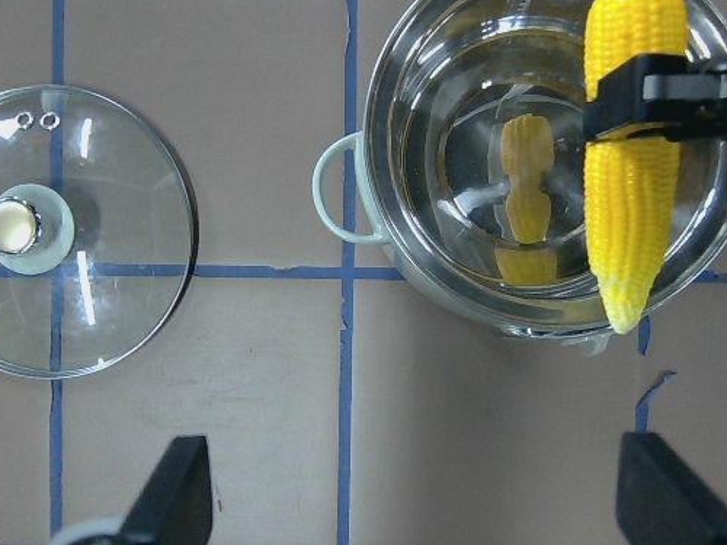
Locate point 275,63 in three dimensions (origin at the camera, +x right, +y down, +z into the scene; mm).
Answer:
(-71, -169, 555)

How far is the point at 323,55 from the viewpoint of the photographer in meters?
0.554

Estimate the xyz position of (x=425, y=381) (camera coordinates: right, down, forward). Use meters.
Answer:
(0.050, 0.089, 0.553)

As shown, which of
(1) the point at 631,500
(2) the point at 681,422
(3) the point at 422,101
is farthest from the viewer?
(2) the point at 681,422

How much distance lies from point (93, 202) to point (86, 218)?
0.014 metres

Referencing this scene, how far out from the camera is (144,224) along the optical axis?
558mm

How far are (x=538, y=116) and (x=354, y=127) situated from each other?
5.73 inches

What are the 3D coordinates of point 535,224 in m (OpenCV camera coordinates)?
(0.127, -0.035, 0.504)

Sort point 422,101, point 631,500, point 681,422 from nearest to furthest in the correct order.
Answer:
point 631,500 → point 422,101 → point 681,422

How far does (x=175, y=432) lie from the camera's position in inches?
22.02

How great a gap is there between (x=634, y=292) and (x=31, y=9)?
0.513m

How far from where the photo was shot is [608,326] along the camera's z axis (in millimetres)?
424

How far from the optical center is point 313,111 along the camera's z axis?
554mm

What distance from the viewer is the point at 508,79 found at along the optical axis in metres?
0.502

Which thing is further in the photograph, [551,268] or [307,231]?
[307,231]

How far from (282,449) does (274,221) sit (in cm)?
18.8

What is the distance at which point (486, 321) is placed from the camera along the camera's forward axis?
1.414 feet

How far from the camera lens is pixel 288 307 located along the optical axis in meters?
0.556

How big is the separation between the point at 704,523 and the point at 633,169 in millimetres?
246

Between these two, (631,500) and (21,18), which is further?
(21,18)

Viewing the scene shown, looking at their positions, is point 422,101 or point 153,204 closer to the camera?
point 422,101

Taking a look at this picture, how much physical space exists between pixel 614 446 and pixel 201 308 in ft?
1.165

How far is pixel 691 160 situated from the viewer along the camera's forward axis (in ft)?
1.428
